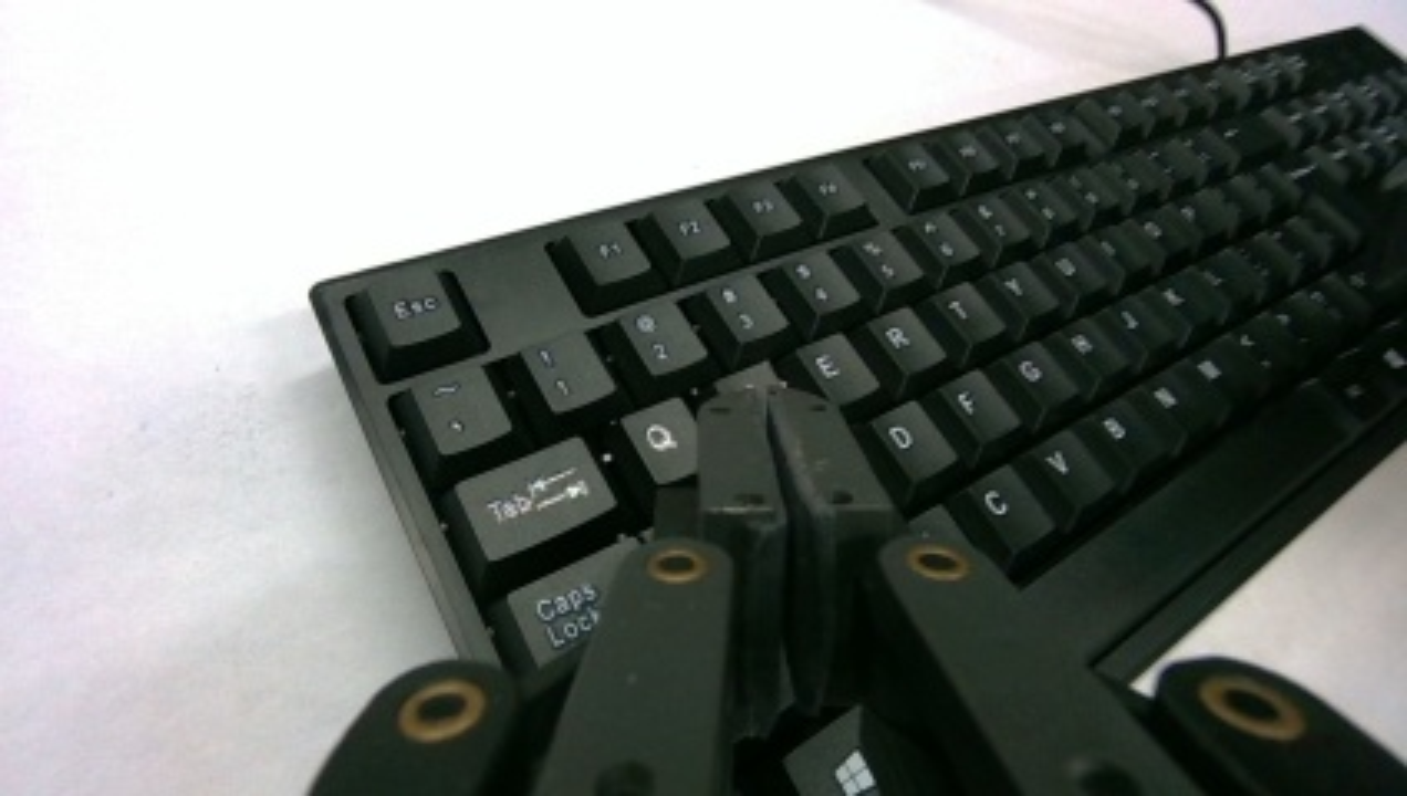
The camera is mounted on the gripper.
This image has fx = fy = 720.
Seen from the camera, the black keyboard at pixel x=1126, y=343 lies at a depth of 0.16 m.
